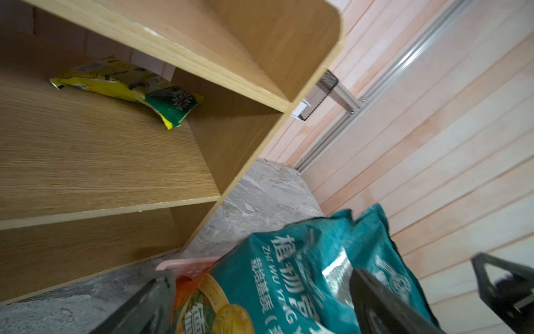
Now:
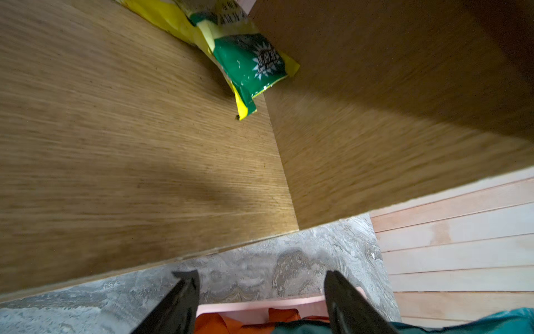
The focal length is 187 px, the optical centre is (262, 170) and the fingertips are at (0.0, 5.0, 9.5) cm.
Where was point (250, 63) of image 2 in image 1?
[171, 102]
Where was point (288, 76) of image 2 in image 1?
[198, 103]
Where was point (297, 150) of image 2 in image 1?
[211, 150]
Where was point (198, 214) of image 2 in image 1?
[147, 187]
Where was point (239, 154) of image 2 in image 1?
[172, 158]
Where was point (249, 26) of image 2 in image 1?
[166, 83]
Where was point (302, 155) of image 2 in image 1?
[214, 151]
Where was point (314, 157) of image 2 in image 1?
[218, 150]
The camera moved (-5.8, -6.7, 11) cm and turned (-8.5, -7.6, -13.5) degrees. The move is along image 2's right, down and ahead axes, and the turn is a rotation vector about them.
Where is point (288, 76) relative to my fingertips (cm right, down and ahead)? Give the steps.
In image 1: (198, 103)
Lens distortion: small
Corrected for the turn = (198, 103) rotated by (8.5, 7.6, 13.5) degrees = (242, 61)
Disparity in x = 242 - 288 = -46 px
Pixels from centre = 242 - 262 = -20 px
Depth = (focal length * move right - pixels from centre * move ahead) / disparity = (187 * (-5.8) - (-20) * 11) / (-46) = (-1084.6 - (-220)) / (-46) = -864.6 / (-46) = 18.8 cm
Right of the camera ~ 2.6 cm
Down from the camera ~ -8.8 cm
From the fingertips = (right, down, depth) - fingertips = (2.6, -8.8, 18.8) - (0.0, 5.0, 9.5) = (2.6, -13.8, 9.3) cm
If I closed now, would that point be between the fingertips? no
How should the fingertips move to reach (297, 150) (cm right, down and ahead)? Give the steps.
In image 1: (211, 150)
Lens distortion: small
Corrected for the turn = (211, 150) rotated by (8.5, 7.6, 13.5) degrees = (245, 114)
Disparity in x = 245 - 297 = -52 px
Pixels from centre = 245 - 262 = -17 px
Depth = (focal length * move right - pixels from centre * move ahead) / disparity = (187 * (-5.8) - (-17) * 11) / (-52) = (-1084.6 - (-187)) / (-52) = -897.6 / (-52) = 17.3 cm
Right of the camera = (x - centre x) * depth / focal length = (297 - 262) * 17.3 / 187 = 3.2 cm
Down from the camera = (y - centre y) * depth / focal length = (150 - 170) * 17.3 / 187 = -1.9 cm
From the fingertips = (right, down, depth) - fingertips = (3.2, -1.9, 17.3) - (0.0, 5.0, 9.5) = (3.2, -6.9, 7.8) cm
If I closed now, would that point be between the fingertips? no
